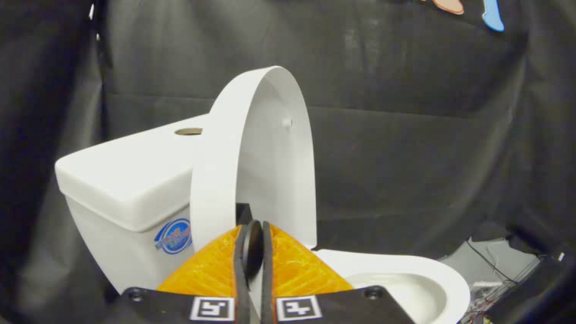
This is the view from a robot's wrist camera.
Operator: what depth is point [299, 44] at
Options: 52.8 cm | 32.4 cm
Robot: 52.8 cm
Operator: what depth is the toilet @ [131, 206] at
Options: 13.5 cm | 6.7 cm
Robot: 13.5 cm
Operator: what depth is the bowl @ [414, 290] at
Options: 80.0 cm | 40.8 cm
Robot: 40.8 cm
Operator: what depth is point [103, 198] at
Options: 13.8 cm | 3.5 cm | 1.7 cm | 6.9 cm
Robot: 13.8 cm
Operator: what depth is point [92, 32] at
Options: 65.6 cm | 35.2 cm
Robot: 35.2 cm
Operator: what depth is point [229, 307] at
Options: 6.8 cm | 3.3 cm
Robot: 6.8 cm
